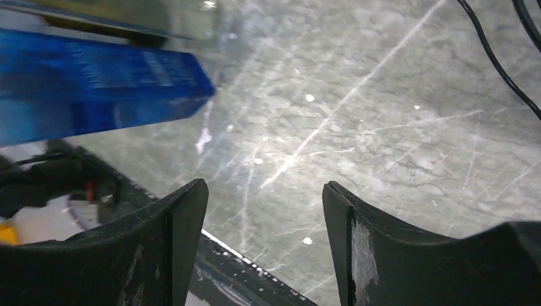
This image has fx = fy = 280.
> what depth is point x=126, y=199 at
44.8 centimetres
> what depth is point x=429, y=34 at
22.3 centimetres
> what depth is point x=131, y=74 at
24.5 centimetres
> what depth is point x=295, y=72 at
28.0 centimetres
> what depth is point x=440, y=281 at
4.8 centimetres
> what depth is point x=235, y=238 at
36.5 centimetres
